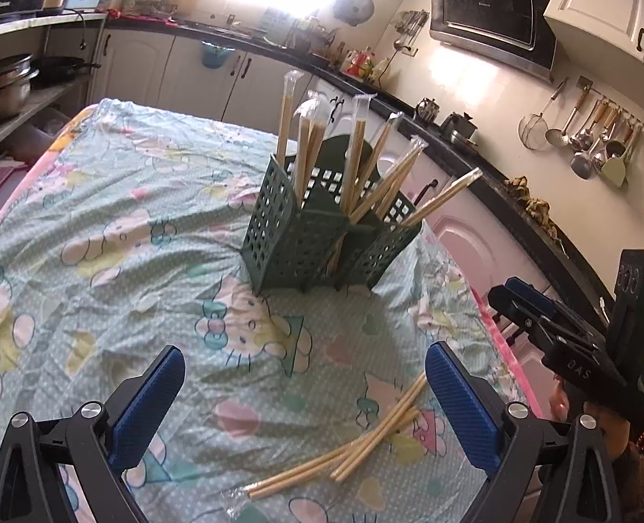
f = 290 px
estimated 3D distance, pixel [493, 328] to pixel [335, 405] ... 408 mm
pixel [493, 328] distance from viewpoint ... 494 mm
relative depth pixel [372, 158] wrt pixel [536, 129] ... -578 mm
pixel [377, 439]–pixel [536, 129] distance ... 1293 mm
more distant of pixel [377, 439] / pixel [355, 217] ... pixel [355, 217]
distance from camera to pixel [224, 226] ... 348 mm
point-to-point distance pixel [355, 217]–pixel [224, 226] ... 159 mm
